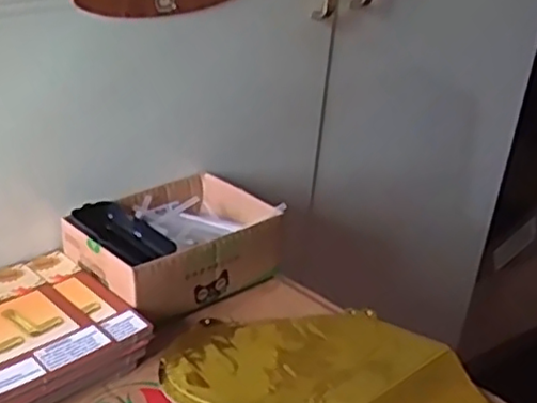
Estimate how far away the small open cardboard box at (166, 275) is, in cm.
68.9
